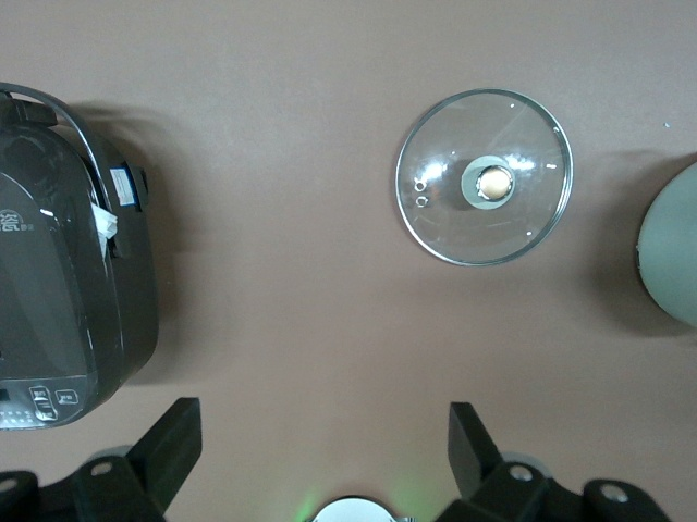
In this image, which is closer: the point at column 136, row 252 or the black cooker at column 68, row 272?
Pretty sure it's the black cooker at column 68, row 272.

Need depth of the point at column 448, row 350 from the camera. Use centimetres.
Maybe 64.1 centimetres.

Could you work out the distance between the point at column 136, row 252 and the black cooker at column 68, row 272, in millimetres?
The distance is about 105 millimetres.

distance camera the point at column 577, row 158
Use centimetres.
About 57.5 centimetres.

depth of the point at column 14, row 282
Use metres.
About 0.428 metres.

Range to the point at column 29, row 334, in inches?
About 17.5 inches.

